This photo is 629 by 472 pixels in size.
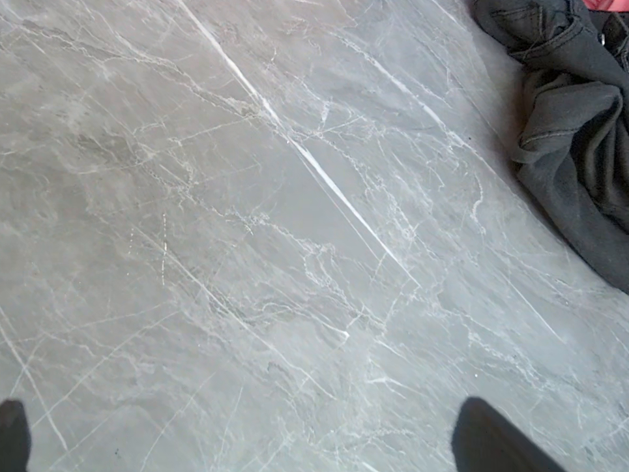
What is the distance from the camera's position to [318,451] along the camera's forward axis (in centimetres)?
26.9

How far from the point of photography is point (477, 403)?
0.325 ft

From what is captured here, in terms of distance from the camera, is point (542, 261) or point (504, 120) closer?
point (542, 261)

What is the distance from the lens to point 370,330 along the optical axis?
30.5 cm

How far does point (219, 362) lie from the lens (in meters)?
0.255

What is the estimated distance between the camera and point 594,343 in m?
0.392

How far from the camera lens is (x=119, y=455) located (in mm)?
221

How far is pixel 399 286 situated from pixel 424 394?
0.064m

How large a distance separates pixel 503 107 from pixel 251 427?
1.143 feet

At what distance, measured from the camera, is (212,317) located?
0.260m

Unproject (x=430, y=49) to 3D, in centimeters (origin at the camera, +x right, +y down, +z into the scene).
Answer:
(10.5, -16.4, 41.3)

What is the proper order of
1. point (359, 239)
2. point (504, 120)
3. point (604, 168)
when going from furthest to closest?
point (504, 120), point (604, 168), point (359, 239)

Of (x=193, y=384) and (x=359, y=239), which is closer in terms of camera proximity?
(x=193, y=384)

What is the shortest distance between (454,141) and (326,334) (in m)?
0.201

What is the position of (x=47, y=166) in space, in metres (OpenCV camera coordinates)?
(-0.158, -0.038, 0.236)

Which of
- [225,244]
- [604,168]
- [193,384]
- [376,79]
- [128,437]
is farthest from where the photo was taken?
[604,168]

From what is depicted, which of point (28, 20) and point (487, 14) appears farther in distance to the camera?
point (487, 14)

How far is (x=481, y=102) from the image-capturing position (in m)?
0.420

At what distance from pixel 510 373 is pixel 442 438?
0.242ft

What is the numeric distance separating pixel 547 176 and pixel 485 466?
0.340 m

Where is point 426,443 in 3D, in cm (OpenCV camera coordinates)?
(6.5, 11.7, 30.2)

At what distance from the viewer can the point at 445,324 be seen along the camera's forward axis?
0.334m

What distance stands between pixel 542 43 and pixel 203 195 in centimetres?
33.6
